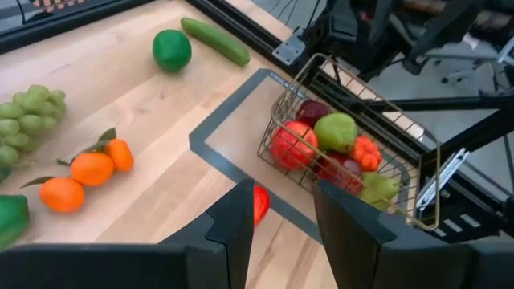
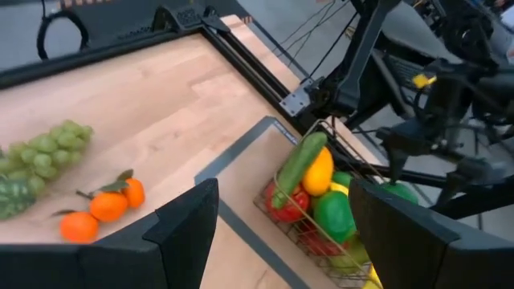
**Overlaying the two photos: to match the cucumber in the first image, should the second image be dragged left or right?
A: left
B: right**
A

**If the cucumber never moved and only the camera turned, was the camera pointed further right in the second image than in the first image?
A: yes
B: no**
B

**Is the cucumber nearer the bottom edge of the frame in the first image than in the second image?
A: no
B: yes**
A

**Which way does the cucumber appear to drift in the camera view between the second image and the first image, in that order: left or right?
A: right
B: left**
B

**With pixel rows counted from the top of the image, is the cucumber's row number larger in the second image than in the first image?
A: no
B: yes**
B

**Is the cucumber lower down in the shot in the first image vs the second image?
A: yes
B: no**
B

